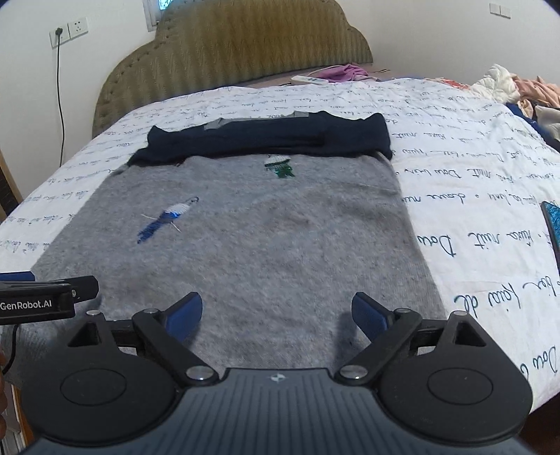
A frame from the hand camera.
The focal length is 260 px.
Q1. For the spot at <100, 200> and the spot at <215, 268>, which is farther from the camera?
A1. the spot at <100, 200>

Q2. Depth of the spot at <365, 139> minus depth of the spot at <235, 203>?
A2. around 8.2 cm

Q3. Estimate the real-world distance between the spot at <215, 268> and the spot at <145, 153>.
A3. around 31.0 cm

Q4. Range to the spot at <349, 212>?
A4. around 23.0 cm

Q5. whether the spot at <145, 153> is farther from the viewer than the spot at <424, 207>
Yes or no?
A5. yes

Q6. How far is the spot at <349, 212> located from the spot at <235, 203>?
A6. around 10.9 cm

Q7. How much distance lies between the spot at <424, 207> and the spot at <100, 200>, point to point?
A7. around 40.6 cm

